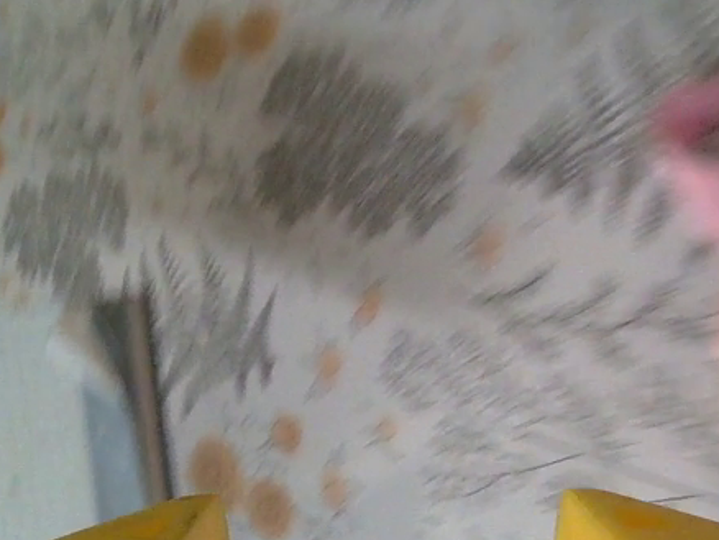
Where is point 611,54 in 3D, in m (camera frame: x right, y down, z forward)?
(0.095, -0.081, 0.237)

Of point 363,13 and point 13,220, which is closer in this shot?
point 363,13

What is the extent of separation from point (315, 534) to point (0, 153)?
0.392 m

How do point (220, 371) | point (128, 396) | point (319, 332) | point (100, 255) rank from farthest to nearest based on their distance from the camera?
point (100, 255) > point (220, 371) > point (319, 332) > point (128, 396)

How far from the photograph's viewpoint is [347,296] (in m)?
0.300

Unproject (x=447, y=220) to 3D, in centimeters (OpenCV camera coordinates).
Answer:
(3.8, -2.1, 27.3)

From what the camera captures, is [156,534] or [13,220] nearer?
[156,534]

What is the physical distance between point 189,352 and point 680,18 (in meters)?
0.283

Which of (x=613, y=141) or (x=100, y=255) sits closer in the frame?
(x=613, y=141)

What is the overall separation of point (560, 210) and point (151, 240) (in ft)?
0.808

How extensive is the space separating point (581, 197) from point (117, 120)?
30.6 centimetres

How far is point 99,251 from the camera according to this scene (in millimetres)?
417

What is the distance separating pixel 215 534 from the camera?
90mm

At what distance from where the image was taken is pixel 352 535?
287 mm

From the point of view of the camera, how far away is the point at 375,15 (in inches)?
11.94

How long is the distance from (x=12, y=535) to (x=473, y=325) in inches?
6.91

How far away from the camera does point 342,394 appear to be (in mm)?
297

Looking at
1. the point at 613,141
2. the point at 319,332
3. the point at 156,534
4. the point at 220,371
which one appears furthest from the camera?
the point at 220,371

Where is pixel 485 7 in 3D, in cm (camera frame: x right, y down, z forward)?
(5.3, -11.1, 27.0)

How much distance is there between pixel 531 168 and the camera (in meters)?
0.253

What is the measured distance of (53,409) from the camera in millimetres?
192

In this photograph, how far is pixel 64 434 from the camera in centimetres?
19.2

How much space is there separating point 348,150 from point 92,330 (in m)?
0.157
